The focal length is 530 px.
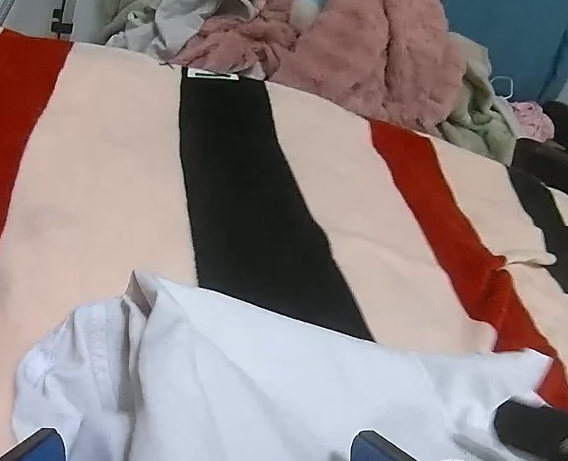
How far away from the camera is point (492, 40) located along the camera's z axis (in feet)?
5.99

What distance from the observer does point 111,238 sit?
25.2 cm

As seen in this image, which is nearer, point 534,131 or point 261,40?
point 261,40

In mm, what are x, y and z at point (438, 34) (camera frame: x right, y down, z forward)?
(366, -463, 1152)

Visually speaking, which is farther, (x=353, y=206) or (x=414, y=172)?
(x=414, y=172)

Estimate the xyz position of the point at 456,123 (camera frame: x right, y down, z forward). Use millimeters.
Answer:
(446, -283, 1313)

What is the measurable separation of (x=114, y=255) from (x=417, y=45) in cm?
102.6

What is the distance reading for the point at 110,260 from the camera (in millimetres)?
237

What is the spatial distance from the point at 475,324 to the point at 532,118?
143.4 centimetres

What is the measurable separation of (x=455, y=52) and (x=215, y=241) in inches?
44.19

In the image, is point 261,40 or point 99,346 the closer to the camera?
point 99,346

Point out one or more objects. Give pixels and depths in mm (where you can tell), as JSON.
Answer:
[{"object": "white garment", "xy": [240, 385]}, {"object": "striped blanket", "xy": [62, 172], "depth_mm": 288}]

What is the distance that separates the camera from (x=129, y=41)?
1.13 metres

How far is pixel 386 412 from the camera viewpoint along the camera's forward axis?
0.18m

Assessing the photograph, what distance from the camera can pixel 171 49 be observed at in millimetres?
1095

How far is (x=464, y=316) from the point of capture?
310mm

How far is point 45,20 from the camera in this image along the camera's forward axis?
1.36 metres

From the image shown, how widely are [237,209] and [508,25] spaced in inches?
75.44
